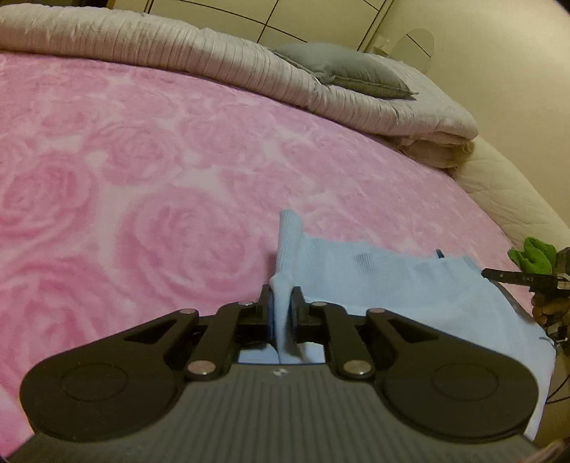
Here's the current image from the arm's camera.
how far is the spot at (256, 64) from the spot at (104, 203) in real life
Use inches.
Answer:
20.8 inches.
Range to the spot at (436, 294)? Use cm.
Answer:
23.6 centimeters.
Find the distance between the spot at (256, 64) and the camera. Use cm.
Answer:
53.6 centimeters.
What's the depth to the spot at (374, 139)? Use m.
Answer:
0.782 meters.
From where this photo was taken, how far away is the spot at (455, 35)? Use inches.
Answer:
42.6 inches.
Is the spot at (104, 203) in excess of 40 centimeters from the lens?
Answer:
Nope.
